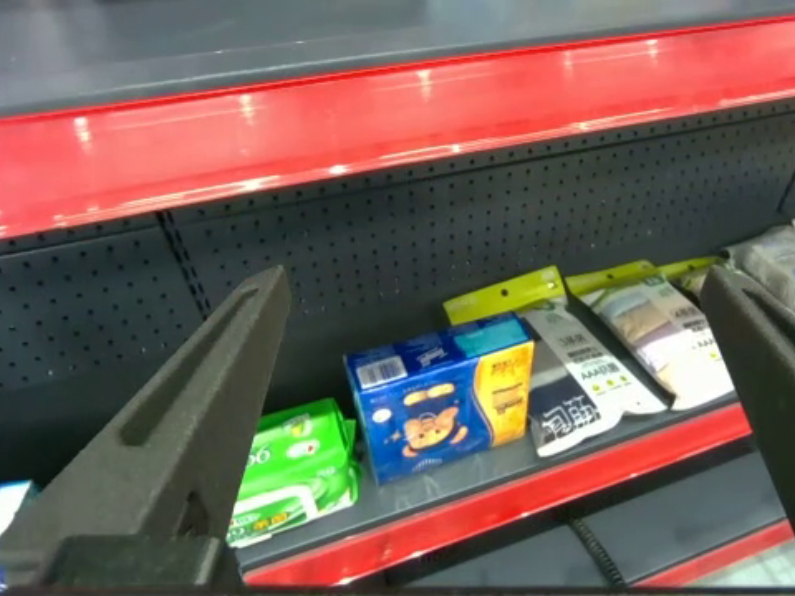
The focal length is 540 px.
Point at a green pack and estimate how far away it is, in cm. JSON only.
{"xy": [297, 472], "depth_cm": 44.3}
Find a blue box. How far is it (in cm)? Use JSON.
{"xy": [433, 389], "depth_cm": 46.4}
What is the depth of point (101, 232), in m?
0.496
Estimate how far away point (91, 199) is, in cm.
20.4
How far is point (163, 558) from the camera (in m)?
0.063
